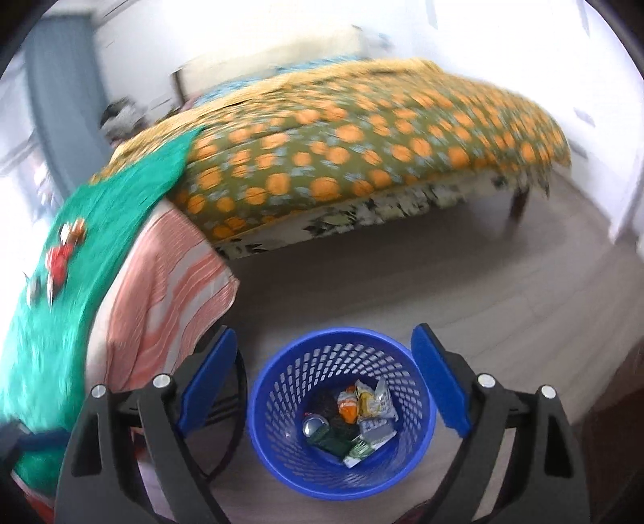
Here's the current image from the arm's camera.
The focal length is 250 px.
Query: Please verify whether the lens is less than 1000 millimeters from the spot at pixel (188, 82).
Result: nope
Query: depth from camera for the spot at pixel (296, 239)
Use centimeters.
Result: 63.5 centimeters
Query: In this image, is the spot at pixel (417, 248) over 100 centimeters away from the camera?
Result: nope
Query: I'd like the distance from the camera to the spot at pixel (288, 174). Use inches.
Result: 17.1 inches
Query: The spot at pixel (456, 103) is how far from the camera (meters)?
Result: 0.448 meters
